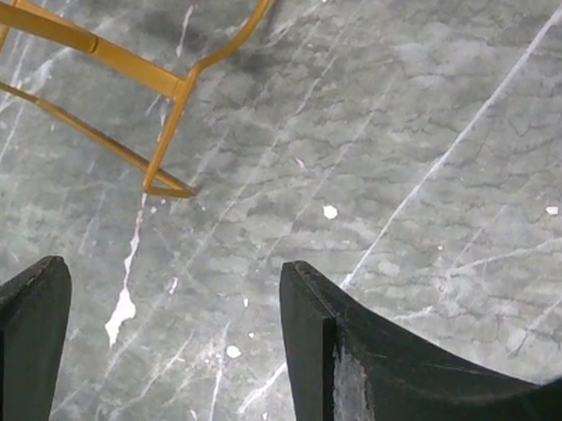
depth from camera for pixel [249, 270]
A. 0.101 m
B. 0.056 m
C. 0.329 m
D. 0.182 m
C. 0.329 m
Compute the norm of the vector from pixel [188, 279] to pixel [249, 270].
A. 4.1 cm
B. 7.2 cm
A. 4.1 cm
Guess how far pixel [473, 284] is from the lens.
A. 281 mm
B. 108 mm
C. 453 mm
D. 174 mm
A. 281 mm
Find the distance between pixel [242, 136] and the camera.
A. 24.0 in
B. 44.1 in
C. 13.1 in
C. 13.1 in
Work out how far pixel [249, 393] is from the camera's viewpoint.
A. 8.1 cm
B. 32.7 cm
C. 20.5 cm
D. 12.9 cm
B. 32.7 cm
